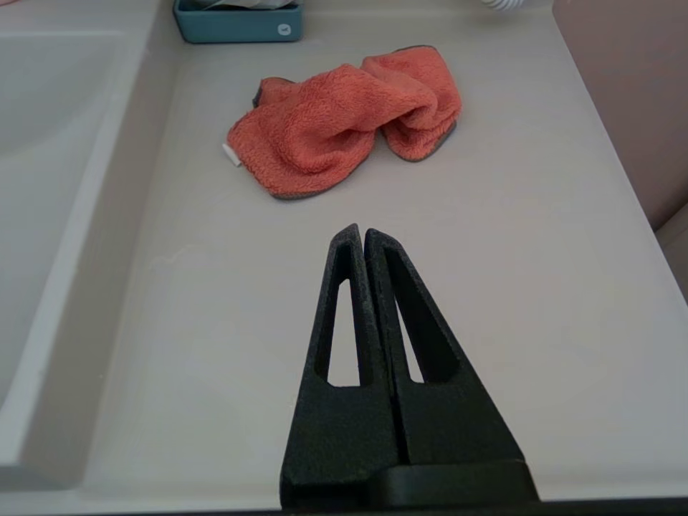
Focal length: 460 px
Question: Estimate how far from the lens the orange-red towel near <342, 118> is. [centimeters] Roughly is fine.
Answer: About 32 cm

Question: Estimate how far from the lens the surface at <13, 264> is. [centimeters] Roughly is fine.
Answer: About 36 cm

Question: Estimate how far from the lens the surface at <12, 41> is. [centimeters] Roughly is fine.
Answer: About 35 cm

